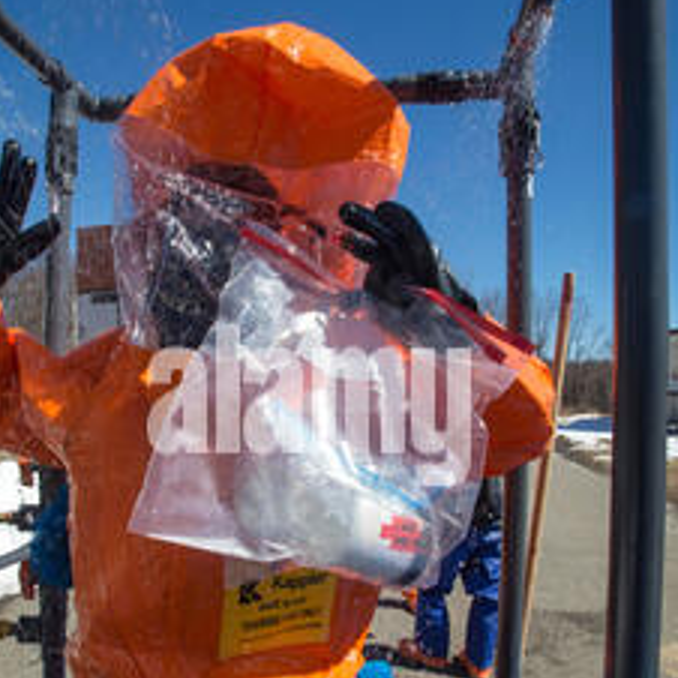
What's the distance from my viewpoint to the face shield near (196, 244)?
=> 103.1 centimeters.
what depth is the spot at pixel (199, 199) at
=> 104.9 centimeters.
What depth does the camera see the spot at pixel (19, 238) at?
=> 109.5 centimeters.
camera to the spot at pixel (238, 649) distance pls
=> 102.9 centimeters.
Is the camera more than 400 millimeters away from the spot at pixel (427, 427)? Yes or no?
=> Yes.
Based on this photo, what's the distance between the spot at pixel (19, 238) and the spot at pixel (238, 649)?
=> 65.0 centimeters.
